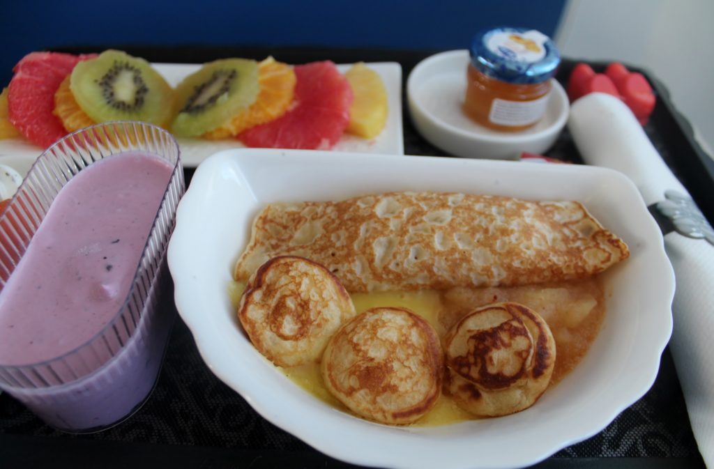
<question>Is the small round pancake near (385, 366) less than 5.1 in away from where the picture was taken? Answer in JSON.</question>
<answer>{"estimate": false}</answer>
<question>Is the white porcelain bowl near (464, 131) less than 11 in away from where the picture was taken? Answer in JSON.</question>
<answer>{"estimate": false}</answer>
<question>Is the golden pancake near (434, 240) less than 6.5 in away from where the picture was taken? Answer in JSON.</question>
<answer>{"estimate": false}</answer>
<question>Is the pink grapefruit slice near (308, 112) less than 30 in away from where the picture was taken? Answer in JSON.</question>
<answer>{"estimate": true}</answer>
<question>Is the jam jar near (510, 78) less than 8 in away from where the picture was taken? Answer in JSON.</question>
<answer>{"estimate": false}</answer>
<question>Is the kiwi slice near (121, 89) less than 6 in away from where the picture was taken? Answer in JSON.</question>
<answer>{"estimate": false}</answer>
